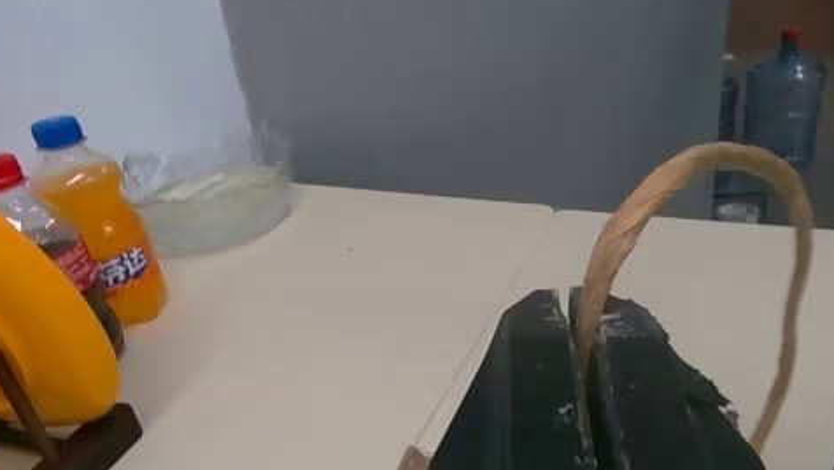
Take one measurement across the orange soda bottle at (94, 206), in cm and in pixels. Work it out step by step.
Physical span ~ 15.4 cm
Edge pixels: (37, 121), (162, 307)
Span in pixels = sqrt((162 - 37)**2 + (307 - 121)**2) = 224 px
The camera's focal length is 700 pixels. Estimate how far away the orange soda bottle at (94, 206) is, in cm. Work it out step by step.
Depth = focal length * physical span / span in pixels = 700 * 15.4 / 224 = 48.1 cm
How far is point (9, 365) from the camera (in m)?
0.347
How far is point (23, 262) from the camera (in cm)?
31.6
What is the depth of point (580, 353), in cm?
7.8
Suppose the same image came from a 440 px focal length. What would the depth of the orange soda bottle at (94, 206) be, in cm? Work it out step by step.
Depth = focal length * physical span / span in pixels = 440 * 15.4 / 224 = 30.2 cm
